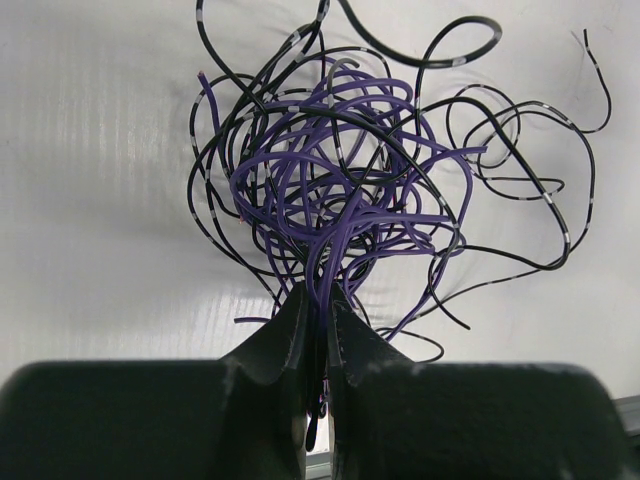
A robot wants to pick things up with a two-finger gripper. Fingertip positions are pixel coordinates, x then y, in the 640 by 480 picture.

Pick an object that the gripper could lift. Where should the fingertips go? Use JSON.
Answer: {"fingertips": [[188, 79], [245, 45]]}

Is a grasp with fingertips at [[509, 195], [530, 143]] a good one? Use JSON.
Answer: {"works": true}

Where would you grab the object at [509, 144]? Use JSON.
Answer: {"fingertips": [[523, 206], [545, 173]]}

